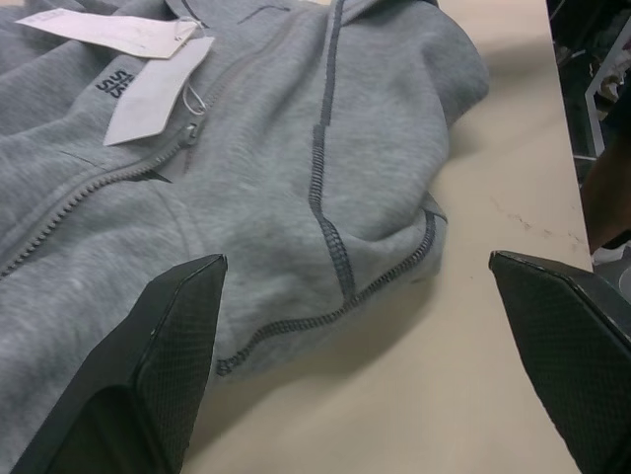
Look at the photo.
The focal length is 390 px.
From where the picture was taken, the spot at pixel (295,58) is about 219 millimeters away.
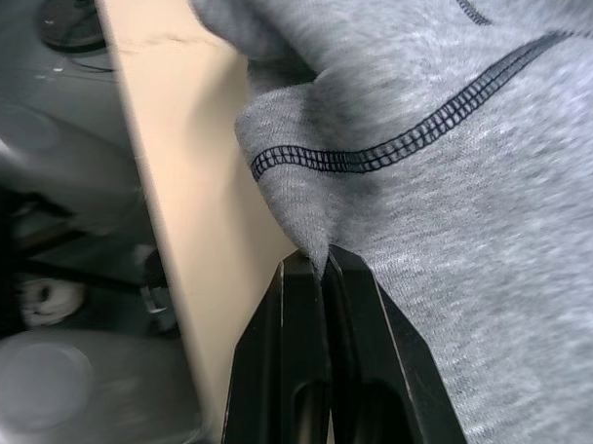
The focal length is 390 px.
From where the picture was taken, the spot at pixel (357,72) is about 84 millimeters away.
